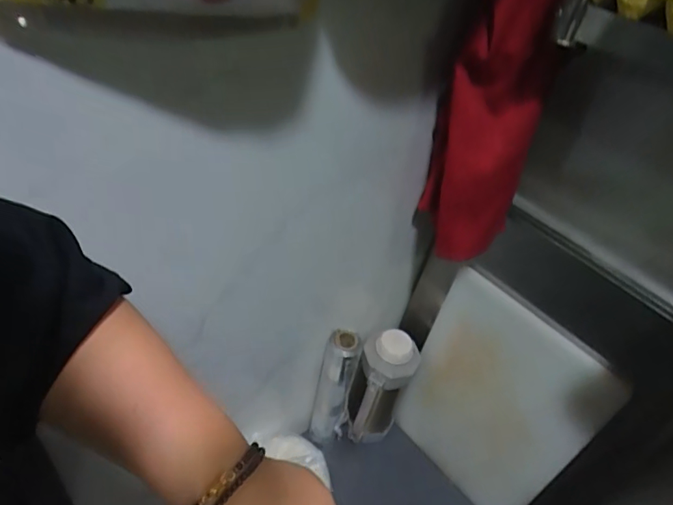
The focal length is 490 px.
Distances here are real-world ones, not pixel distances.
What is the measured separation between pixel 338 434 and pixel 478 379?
395mm

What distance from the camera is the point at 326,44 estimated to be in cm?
49.2

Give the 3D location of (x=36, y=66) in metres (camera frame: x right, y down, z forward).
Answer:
(-0.259, -0.161, 0.421)

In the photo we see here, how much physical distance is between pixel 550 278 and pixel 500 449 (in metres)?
0.415

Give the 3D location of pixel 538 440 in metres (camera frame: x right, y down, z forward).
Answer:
(0.426, 0.397, 1.029)

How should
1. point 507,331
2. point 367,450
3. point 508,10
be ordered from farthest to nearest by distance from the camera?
point 367,450 > point 507,331 > point 508,10

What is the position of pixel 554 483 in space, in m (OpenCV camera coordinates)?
(0.469, 0.497, 1.049)

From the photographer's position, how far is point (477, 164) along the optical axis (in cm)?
77.6

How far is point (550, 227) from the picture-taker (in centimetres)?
91.7

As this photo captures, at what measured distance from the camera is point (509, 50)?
0.629 meters

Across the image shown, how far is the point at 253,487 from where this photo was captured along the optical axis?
0.274 metres

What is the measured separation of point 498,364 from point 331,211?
50.1 cm

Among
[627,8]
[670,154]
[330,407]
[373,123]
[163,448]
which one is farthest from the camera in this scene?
[330,407]

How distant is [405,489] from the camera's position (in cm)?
127.2

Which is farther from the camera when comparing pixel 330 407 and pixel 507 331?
pixel 330 407

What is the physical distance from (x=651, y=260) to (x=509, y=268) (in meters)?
0.246

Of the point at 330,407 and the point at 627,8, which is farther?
the point at 330,407

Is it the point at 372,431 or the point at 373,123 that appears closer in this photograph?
the point at 373,123

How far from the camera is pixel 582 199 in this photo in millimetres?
885

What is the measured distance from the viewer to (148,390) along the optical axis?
0.920 ft

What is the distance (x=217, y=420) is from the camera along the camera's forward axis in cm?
28.7

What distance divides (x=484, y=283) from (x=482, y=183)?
28.7 cm

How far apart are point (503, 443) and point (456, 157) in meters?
0.680
